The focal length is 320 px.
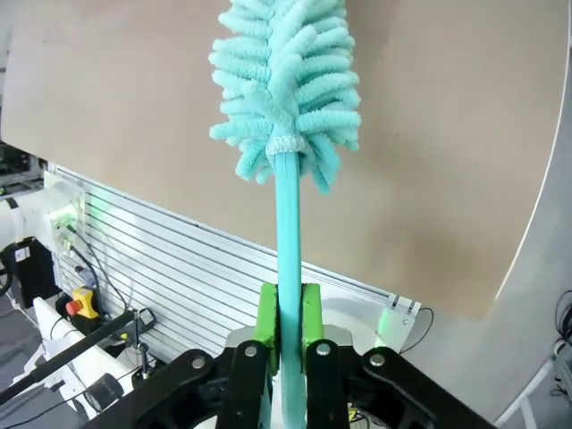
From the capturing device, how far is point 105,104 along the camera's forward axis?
474 millimetres

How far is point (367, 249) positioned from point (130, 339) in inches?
27.92

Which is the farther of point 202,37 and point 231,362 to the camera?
point 202,37

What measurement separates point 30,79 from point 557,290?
1.96m

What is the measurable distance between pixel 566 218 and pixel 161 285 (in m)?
1.45

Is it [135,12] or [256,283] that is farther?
[256,283]

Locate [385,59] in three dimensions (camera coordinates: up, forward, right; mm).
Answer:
(179, 318, 112)

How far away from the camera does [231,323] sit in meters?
0.67

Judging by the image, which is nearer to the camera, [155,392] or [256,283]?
[155,392]

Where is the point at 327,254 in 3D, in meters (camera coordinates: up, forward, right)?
(-0.042, 0.401, 0.053)

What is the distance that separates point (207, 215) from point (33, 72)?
60.8 centimetres

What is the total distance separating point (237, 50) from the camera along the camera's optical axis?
0.13 metres

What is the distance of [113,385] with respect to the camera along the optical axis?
74.5 centimetres

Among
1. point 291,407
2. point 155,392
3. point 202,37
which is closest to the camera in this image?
point 155,392

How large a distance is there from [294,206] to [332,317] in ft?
1.54

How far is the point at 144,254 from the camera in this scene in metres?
0.71

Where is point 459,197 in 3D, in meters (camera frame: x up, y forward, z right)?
(0.026, 0.327, 0.196)

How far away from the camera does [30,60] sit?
545 millimetres

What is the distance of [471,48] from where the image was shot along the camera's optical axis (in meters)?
0.28

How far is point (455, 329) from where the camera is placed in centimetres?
123.0

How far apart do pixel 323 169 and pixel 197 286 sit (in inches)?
23.39

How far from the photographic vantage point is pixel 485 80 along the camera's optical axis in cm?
28.3

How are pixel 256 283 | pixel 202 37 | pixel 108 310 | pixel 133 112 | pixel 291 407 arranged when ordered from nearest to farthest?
pixel 291 407
pixel 202 37
pixel 133 112
pixel 256 283
pixel 108 310
